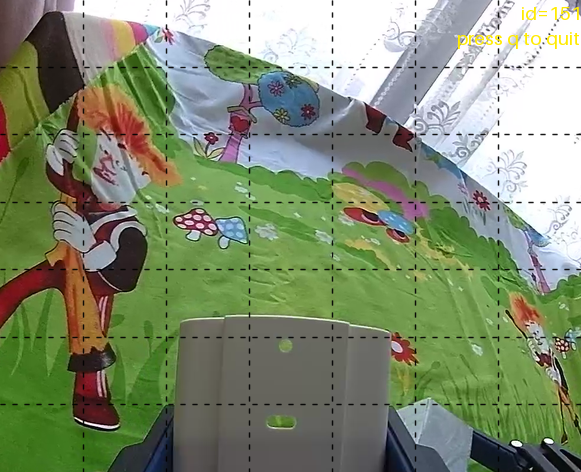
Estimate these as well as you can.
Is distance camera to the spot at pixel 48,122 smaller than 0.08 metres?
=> no
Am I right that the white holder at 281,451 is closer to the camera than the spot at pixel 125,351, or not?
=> yes
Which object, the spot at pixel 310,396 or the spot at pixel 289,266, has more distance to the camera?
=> the spot at pixel 289,266
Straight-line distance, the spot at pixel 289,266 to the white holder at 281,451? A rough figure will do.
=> 0.22 metres
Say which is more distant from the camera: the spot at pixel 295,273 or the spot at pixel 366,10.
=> the spot at pixel 366,10
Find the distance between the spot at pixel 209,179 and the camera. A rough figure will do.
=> 0.35 metres
